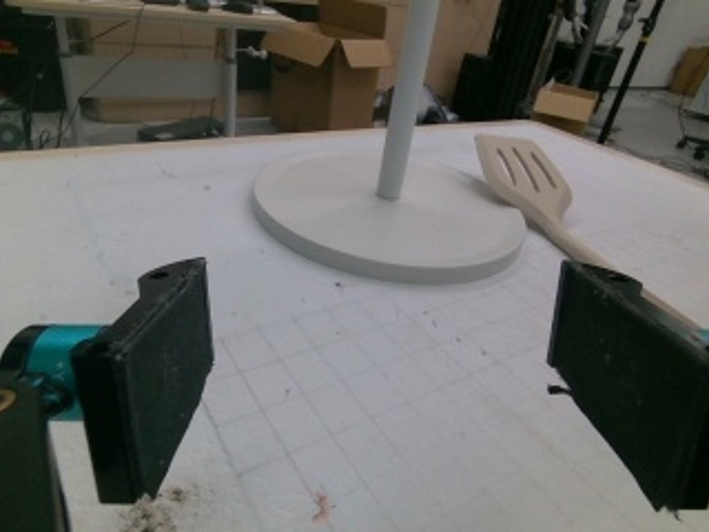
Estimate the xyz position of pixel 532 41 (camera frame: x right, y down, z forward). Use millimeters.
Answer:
(500, -633, 1367)

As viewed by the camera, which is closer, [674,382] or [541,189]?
[674,382]

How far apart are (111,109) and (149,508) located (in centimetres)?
255.3

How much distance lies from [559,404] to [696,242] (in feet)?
0.912

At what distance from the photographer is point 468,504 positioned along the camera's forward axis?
0.575 feet

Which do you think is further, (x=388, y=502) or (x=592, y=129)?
(x=592, y=129)

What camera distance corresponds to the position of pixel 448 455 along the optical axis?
0.632ft

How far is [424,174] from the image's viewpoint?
0.427m

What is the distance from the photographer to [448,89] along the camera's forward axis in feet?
10.533

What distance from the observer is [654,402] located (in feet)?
0.246

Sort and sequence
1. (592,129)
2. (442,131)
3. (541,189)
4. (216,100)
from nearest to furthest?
(541,189) < (442,131) < (216,100) < (592,129)

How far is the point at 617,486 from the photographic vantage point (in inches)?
7.56

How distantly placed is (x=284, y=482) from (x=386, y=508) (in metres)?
0.037

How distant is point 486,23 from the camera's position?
3128mm

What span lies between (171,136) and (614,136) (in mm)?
2876

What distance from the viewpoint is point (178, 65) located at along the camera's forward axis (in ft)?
5.846

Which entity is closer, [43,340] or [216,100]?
[43,340]

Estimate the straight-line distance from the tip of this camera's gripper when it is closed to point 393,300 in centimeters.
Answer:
16.5

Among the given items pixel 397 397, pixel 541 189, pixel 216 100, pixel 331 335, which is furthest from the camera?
pixel 216 100

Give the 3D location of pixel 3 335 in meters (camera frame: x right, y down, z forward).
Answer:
(-0.160, 0.032, 0.210)

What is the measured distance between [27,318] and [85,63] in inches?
69.60

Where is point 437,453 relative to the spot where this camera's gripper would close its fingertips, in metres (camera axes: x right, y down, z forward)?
(0.028, 0.067, 0.079)

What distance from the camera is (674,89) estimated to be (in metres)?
4.617

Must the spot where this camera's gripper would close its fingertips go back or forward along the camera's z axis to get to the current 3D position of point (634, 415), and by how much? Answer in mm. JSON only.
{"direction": "back", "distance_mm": 34}

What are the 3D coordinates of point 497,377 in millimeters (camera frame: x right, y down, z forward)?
(69, 54, 235)

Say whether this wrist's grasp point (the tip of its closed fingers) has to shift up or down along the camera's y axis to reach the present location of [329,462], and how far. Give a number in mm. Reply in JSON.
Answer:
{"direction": "down", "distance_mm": 67}

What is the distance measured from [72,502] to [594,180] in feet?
1.727
